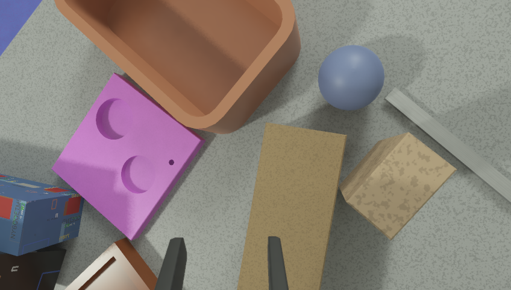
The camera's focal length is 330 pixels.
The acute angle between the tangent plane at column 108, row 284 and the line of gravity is 90°.
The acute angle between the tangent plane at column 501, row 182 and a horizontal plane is 0°.
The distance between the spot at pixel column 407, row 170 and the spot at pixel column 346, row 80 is 0.069 meters.
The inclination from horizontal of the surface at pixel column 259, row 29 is 0°.
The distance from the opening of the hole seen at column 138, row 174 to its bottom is 0.005 meters.
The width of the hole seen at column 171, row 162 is 0.004 meters.
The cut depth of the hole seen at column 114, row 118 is 0.007 meters.
